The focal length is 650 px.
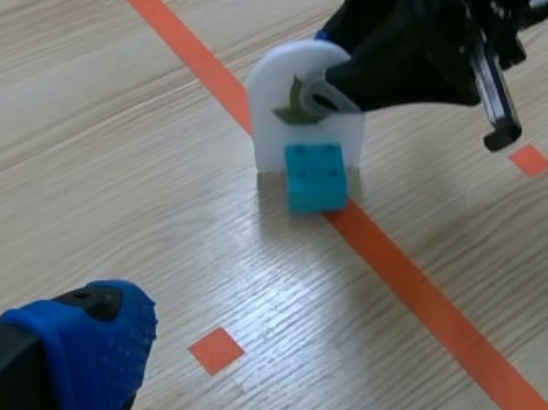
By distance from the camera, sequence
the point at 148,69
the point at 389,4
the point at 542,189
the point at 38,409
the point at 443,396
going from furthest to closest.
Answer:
the point at 148,69
the point at 542,189
the point at 389,4
the point at 443,396
the point at 38,409

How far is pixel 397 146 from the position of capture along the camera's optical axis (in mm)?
394

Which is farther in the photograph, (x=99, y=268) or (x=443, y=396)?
(x=99, y=268)

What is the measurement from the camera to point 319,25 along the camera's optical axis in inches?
18.44

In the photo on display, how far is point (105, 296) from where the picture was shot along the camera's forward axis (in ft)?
0.35

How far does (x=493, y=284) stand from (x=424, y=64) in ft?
0.40

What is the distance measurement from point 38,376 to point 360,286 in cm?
25.6

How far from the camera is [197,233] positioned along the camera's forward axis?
1.176 ft

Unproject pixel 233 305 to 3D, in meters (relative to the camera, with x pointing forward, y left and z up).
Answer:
(0.329, 0.020, -0.052)

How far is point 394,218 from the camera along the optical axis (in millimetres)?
359

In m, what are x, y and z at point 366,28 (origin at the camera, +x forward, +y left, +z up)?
(0.328, -0.046, 0.086)

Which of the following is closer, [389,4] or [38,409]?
[38,409]

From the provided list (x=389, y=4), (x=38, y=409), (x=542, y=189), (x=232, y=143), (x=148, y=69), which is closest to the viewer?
(x=38, y=409)

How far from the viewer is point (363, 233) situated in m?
0.35

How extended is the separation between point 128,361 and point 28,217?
0.29 metres

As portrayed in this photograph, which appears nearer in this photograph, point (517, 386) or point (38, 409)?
point (38, 409)

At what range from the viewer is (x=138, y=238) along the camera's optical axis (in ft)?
1.18

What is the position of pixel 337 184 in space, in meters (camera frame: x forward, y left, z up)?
(0.347, -0.034, 0.010)

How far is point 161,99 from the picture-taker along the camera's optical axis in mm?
427

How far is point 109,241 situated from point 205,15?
200 millimetres

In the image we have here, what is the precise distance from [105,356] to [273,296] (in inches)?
9.15

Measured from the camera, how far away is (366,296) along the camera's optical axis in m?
0.33

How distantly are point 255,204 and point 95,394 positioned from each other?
10.70 inches
